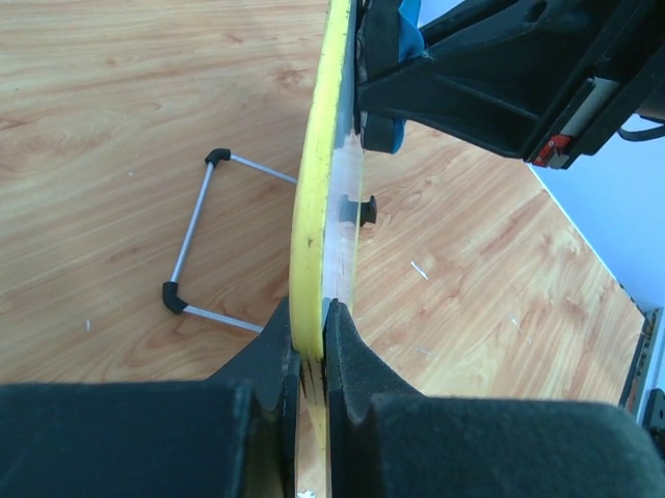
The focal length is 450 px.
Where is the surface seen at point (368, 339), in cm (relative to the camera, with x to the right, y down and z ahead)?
(3.2, 8.2, 40.5)

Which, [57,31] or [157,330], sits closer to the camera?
[157,330]

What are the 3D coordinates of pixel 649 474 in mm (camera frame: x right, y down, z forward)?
(22, 16, 32)

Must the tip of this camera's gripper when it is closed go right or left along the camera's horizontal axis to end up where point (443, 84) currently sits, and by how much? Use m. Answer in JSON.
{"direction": "right", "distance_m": 0.055}

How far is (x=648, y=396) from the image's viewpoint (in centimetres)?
62.1

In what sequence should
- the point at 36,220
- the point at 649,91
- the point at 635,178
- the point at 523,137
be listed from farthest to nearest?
1. the point at 635,178
2. the point at 36,220
3. the point at 523,137
4. the point at 649,91

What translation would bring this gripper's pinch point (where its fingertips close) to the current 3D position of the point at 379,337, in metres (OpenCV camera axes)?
(0.049, 0.062, 0.265)

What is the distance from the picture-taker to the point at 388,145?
0.229m

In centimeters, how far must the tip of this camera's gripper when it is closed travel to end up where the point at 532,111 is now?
13.0

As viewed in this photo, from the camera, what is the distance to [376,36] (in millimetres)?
189

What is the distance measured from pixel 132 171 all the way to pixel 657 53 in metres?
0.325

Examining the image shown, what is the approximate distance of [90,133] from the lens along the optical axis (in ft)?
1.102

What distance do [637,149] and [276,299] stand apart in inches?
26.66

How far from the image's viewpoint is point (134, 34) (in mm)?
401

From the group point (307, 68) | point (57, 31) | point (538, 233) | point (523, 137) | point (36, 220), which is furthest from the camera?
point (538, 233)

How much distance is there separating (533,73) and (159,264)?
263 millimetres

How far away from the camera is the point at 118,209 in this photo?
32.3cm

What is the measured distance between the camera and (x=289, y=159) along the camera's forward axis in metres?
0.441

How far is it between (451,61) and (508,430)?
0.184 meters

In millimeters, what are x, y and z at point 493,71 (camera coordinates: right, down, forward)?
(66, -74, 189)

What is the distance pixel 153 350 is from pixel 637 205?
0.797m

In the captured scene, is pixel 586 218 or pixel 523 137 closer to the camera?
pixel 523 137

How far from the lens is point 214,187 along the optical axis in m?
0.378

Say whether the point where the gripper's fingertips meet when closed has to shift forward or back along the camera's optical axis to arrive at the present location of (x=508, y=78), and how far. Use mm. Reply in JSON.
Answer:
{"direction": "forward", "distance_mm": 41}

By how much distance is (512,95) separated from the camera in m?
0.195

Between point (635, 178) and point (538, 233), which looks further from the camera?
point (635, 178)

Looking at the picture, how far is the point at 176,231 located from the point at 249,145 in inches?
4.85
